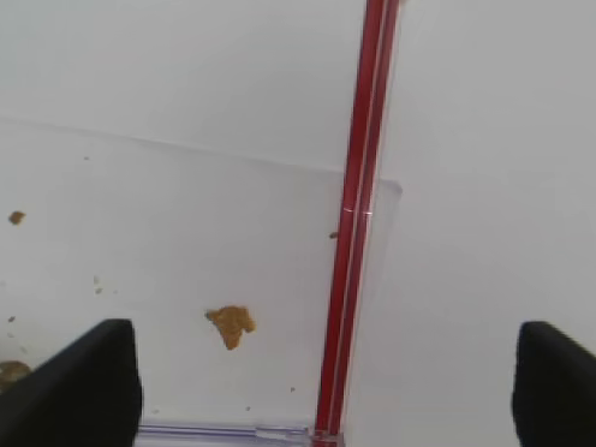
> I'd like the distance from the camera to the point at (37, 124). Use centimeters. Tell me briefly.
The point at (37, 124) has a depth from the camera of 20.2 cm.
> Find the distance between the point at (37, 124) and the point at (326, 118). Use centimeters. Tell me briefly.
The estimated distance from the point at (326, 118) to the point at (37, 124) is 9.7 cm.
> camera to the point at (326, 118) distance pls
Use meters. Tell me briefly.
The distance between the lens and the point at (326, 118) is 0.201 m.
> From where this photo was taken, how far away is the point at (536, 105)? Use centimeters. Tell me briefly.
From the viewpoint of this photo, the point at (536, 105) is 20.0 cm away.
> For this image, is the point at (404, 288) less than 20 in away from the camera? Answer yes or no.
Yes
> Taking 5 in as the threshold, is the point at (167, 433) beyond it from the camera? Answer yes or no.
Yes
